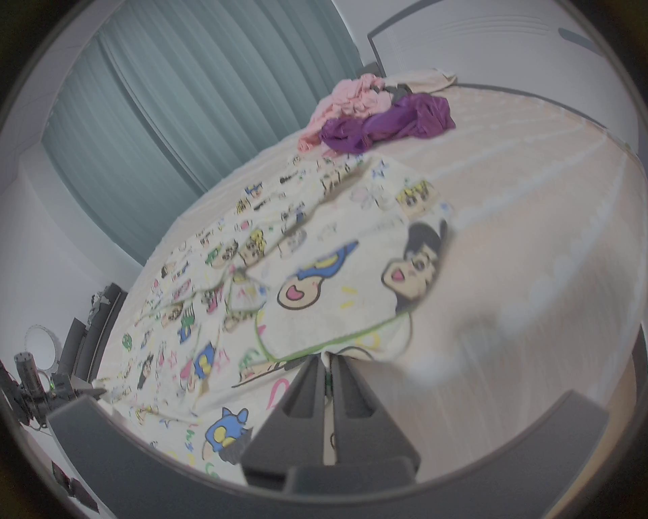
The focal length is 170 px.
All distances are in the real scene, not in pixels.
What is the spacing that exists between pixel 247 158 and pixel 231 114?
0.389m

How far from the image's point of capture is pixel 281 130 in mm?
1187

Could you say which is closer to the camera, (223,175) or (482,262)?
(482,262)

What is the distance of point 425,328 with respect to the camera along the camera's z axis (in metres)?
0.086

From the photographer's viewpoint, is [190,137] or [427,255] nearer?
[427,255]

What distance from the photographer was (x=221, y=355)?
0.121 meters

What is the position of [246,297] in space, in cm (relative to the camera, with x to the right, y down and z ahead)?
(-6.9, 3.4, 14.6)

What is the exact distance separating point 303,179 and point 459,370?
293 mm

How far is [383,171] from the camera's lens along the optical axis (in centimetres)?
17.1

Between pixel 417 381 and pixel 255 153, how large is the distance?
164.1 centimetres

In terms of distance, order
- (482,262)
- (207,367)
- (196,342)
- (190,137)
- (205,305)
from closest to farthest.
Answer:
(482,262) < (207,367) < (196,342) < (205,305) < (190,137)

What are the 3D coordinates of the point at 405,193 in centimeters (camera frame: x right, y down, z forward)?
(7.1, -5.7, 13.7)

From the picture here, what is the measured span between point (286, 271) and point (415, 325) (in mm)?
119

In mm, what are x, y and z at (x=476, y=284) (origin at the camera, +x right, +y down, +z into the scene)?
(92, 15, 85)

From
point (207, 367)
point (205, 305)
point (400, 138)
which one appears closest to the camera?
point (207, 367)

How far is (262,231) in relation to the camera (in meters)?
0.215

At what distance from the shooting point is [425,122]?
202mm

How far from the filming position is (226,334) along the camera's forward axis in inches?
5.21

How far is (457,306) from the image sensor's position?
0.084 m

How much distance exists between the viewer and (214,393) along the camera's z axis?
102 millimetres

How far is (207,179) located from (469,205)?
179.1cm

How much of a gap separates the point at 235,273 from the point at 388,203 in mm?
175

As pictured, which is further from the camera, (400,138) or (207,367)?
(400,138)
